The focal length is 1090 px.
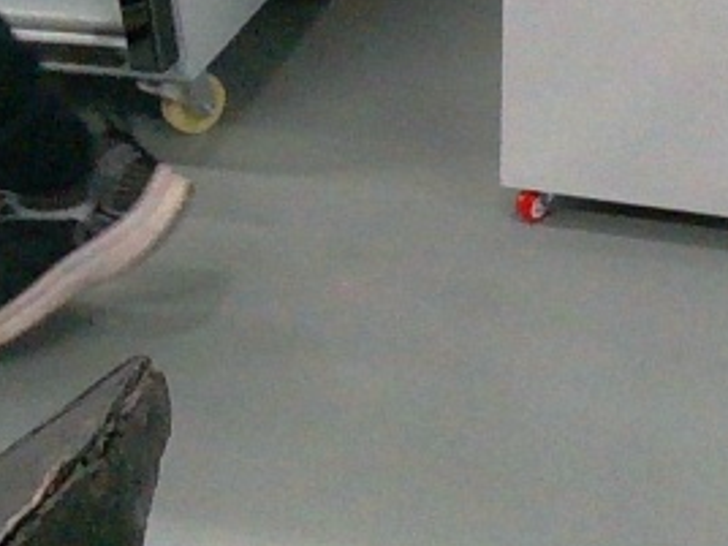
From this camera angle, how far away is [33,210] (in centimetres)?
93.4

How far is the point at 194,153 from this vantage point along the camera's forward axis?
1.18 metres

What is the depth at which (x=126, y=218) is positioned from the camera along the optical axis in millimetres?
948

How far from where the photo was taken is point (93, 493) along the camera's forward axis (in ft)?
0.29

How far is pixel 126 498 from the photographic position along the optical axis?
9.5 cm

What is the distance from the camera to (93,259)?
37.01 inches

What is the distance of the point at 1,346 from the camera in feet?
3.27

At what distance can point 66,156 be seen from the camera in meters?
0.91
